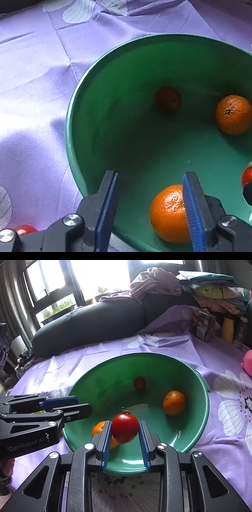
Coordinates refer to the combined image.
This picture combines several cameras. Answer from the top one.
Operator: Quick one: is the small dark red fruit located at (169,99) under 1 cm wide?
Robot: no
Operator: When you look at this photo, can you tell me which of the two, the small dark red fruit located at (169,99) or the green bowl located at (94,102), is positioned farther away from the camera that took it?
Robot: small dark red fruit
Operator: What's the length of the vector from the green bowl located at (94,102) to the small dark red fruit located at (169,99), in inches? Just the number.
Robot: 3.3
